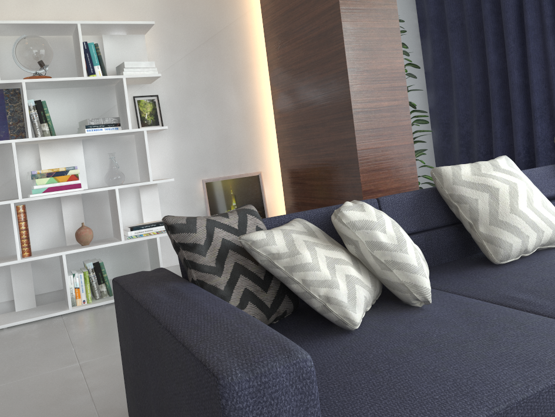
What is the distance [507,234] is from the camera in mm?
1968

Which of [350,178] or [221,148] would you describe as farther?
[221,148]

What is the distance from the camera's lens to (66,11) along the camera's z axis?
3434 mm

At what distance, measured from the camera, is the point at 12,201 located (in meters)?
3.08

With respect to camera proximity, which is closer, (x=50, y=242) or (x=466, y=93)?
(x=50, y=242)

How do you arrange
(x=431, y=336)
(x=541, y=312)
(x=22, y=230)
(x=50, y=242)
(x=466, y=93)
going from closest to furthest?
(x=431, y=336) → (x=541, y=312) → (x=22, y=230) → (x=50, y=242) → (x=466, y=93)

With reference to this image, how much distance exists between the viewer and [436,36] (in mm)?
4524

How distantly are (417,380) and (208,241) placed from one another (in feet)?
2.21

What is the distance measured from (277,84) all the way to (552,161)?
212 cm

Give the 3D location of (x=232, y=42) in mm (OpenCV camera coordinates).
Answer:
(-358, -1309, 3999)

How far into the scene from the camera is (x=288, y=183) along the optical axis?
403cm

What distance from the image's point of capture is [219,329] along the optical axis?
41.1 inches

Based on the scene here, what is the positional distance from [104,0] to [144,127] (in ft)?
3.09

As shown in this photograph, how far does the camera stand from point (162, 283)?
149 centimetres

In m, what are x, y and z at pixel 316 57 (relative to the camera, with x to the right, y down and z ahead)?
(0.26, -1.01, 3.38)

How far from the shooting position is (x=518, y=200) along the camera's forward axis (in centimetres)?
205

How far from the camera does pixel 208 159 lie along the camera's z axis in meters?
3.96

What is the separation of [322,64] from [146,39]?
134 cm

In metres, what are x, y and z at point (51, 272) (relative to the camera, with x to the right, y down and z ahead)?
(-1.50, 0.42, 3.49)

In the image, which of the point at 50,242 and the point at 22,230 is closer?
the point at 22,230

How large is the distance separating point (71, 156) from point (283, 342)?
2.95 m

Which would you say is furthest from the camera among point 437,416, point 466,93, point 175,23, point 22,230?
point 466,93

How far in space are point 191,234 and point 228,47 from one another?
2831 mm
